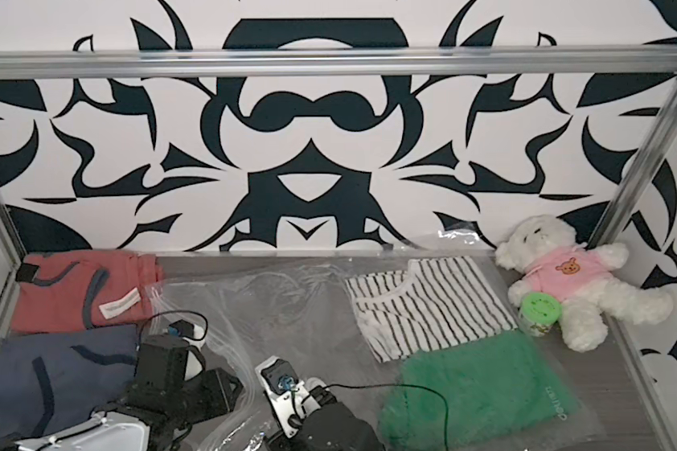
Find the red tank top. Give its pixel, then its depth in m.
(67, 291), 1.130 m
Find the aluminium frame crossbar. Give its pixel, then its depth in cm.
(674, 57), 93.6 cm
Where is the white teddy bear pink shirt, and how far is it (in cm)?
(551, 260), 111.7 cm
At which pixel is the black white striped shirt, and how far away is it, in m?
(425, 305), 1.128 m
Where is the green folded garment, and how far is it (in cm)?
(502, 387), 100.7 cm
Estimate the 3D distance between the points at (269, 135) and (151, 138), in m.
0.206
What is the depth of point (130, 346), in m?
1.053
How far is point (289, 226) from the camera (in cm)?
121.6
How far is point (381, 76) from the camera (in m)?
0.983
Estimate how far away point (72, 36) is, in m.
0.920
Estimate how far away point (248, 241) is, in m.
1.241
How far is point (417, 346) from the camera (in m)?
1.072
